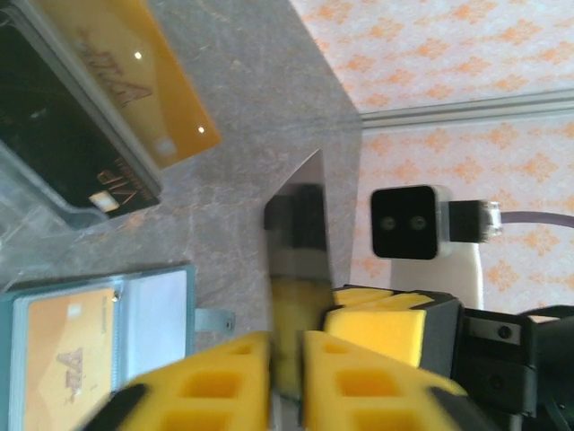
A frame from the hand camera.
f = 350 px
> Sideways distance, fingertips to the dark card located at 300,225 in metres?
0.004 m right
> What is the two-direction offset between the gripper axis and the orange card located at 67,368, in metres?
0.135 m left; 0.107 m down
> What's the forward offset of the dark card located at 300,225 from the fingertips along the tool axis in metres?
Approximately 0.017 m
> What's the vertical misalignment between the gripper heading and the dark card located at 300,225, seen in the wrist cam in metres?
0.027 m up
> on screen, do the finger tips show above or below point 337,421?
Above
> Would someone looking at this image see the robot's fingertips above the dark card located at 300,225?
No
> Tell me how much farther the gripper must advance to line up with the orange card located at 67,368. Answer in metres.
Approximately 0.082 m
